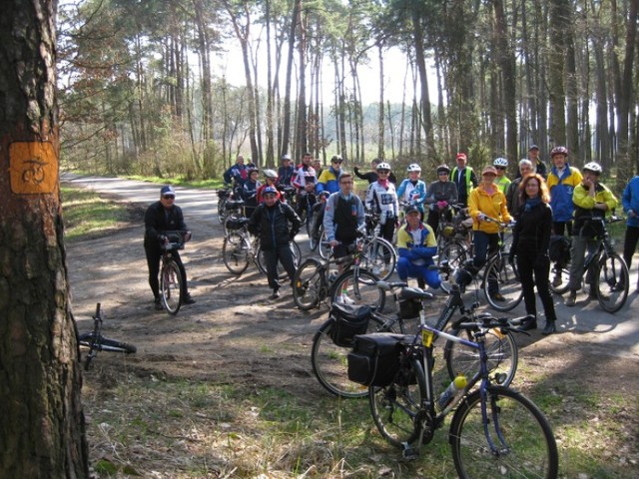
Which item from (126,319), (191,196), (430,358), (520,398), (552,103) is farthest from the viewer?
(191,196)

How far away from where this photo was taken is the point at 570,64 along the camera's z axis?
19359mm

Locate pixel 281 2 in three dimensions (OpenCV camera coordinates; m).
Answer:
(-2.67, -16.47, 41.69)

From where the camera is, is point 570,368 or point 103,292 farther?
point 103,292

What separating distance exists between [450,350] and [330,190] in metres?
8.55

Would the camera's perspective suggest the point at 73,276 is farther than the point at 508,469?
Yes

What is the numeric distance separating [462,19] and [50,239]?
72.6 ft

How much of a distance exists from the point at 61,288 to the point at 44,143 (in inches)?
27.4

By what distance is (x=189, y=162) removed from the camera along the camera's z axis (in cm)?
3669

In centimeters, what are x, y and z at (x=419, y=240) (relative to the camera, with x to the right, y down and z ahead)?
(142, 2, 847)

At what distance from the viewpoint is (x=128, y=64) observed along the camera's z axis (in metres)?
13.1

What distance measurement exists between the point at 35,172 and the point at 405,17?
930 inches

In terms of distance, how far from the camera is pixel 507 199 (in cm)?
1063

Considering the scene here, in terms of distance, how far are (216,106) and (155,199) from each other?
42.2 metres

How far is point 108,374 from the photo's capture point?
18.9 ft

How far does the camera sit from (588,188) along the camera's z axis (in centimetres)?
868

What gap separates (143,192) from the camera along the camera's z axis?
30375 millimetres

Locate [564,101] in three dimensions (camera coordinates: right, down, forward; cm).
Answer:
(754, -425, 1845)

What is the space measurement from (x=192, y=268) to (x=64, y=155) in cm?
525

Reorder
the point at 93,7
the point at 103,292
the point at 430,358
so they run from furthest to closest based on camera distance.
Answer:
the point at 93,7 > the point at 103,292 > the point at 430,358

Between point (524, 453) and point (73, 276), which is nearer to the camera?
point (524, 453)

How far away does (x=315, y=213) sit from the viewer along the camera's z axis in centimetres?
1418

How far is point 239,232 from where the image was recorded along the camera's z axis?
40.3ft
